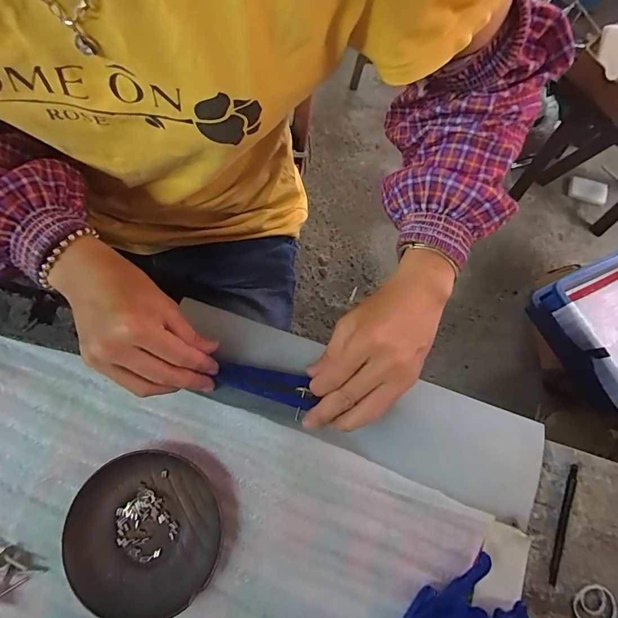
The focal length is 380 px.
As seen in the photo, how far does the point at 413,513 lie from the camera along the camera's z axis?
0.313m

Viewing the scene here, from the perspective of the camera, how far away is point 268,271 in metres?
0.453

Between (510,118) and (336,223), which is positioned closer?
(510,118)

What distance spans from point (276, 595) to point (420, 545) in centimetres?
12.1

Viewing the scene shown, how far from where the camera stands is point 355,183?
105.6cm

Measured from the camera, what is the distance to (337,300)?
0.998 m

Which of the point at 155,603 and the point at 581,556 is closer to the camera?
the point at 155,603

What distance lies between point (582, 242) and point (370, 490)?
1.081 m

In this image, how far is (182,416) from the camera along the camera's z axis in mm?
321

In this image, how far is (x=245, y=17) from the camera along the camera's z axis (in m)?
0.197

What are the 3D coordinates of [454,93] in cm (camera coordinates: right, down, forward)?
(11.7, -17.3, 30.5)

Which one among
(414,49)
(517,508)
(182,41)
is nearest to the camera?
(182,41)

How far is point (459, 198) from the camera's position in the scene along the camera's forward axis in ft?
0.969

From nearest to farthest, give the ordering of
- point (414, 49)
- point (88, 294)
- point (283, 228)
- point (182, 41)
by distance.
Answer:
point (182, 41), point (414, 49), point (88, 294), point (283, 228)

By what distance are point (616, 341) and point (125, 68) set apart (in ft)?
2.950

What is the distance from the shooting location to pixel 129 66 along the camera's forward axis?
22.1cm

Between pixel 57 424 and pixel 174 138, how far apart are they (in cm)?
24.8

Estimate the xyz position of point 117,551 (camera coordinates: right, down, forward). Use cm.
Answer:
(-14.6, 18.6, 29.1)

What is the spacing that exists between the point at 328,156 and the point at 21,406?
952mm

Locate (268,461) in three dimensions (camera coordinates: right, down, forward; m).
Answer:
(-0.033, 0.124, 0.309)

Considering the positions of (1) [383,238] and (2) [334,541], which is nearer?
(2) [334,541]

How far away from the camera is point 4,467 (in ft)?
0.993

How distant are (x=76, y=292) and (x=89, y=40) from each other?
0.543 ft
